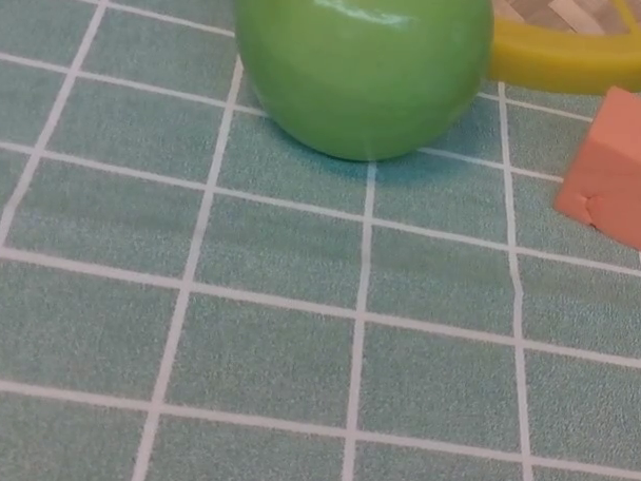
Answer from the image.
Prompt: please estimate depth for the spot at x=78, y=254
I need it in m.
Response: The depth is 0.27 m.

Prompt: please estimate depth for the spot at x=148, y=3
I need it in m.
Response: I'd say 0.35 m.

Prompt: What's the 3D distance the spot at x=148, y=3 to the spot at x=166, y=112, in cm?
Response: About 6 cm apart.

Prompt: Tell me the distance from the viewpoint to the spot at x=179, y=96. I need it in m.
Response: Approximately 0.32 m.

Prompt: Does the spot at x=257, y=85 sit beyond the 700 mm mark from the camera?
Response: no

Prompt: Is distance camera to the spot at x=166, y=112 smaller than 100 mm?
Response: no

